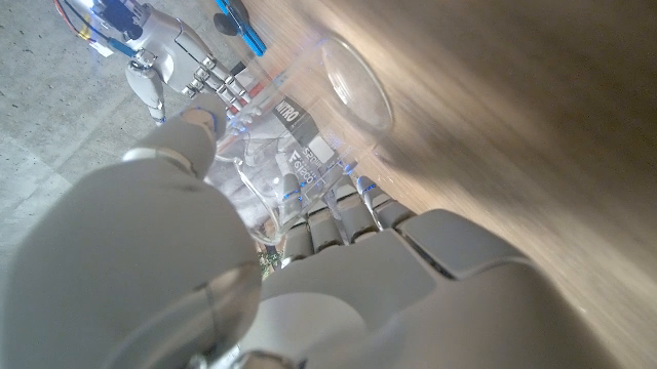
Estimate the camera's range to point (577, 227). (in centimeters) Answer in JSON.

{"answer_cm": 7.3}

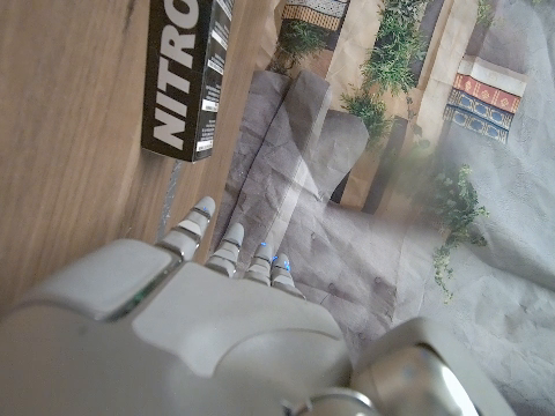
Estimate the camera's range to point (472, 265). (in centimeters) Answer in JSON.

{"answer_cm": 55.4}

